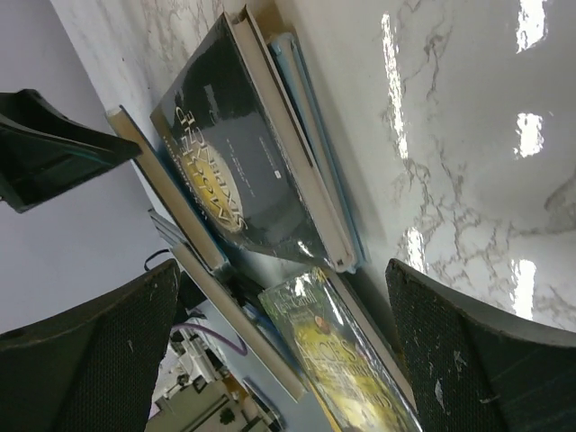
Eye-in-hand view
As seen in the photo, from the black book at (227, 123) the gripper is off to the right.
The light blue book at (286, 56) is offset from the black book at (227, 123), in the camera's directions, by 37 millimetres right, 26 millimetres up and 36 millimetres back.
